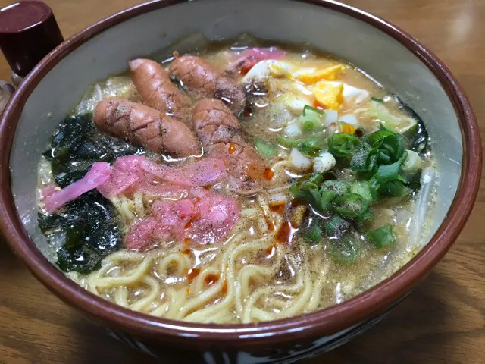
depth of the sliced sausage at (145, 127)	282 millimeters
the chopped green onion at (342, 144) camera depth	273 millimeters
the point at (165, 103) camera depth	297 millimeters
camera-to-point at (76, 78) distance	298 millimeters
the point at (430, 152) depth from viewpoint	278 millimeters
the point at (122, 135) distance to camera	288 millimeters
the chopped green onion at (342, 144) → the sliced sausage at (145, 127) length	79 millimeters
